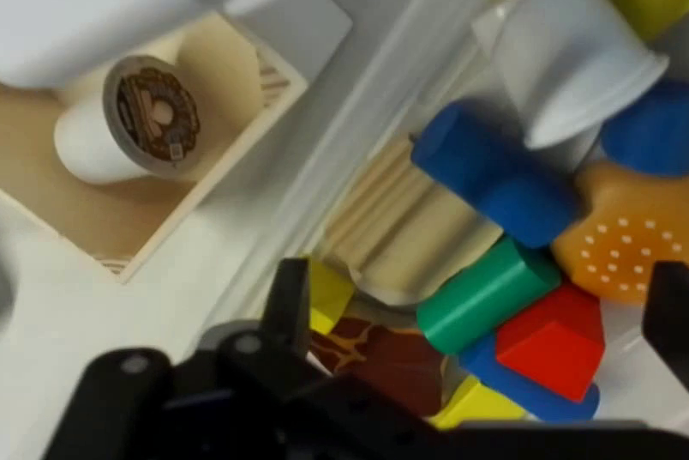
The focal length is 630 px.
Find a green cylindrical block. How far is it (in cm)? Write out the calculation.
Location: (511, 277)
Edge pixels: (424, 333), (544, 253)
Size in the image = √((544 - 424)² + (333 - 253)²) = 144 px
True size ≈ 6.3 cm
Distance from the camera = focal length × true size / size in the image = 630 × 6.3 / 144 = 27.6 cm
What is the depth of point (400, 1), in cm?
23.3
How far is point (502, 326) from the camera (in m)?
0.271
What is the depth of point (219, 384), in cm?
11.1
